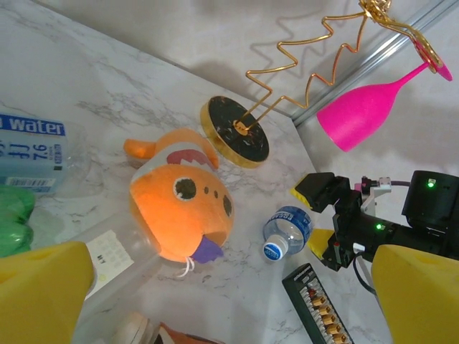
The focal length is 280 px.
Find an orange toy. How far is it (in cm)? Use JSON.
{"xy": [182, 202], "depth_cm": 25.0}
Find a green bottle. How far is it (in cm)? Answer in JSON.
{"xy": [16, 200], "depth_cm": 19.3}
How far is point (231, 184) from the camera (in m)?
0.45
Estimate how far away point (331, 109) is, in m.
0.44
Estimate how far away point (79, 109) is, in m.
0.34
